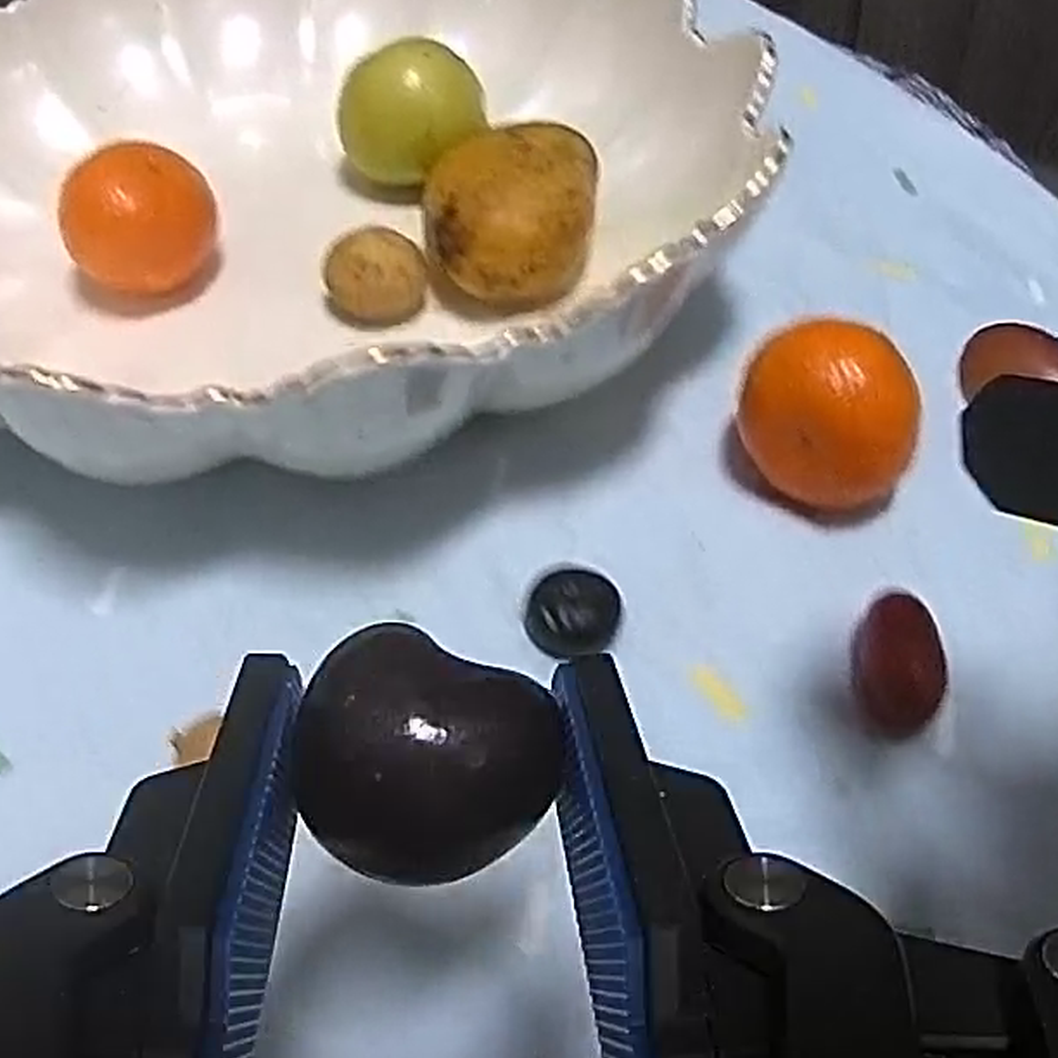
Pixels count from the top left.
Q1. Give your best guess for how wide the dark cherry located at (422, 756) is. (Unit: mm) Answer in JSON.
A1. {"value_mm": 28}

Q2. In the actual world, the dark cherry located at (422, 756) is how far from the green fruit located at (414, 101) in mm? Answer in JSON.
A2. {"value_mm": 244}

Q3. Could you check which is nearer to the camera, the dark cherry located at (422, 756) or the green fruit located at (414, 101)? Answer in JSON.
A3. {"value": "dark cherry"}

